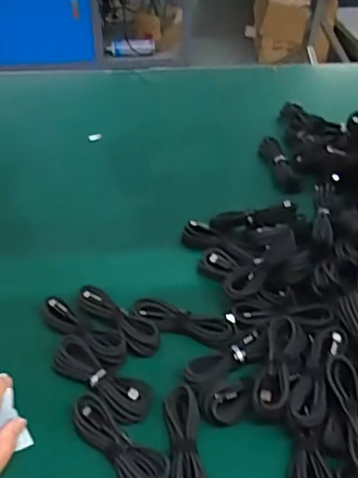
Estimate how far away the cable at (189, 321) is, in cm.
56.8
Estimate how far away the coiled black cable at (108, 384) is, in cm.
51.5
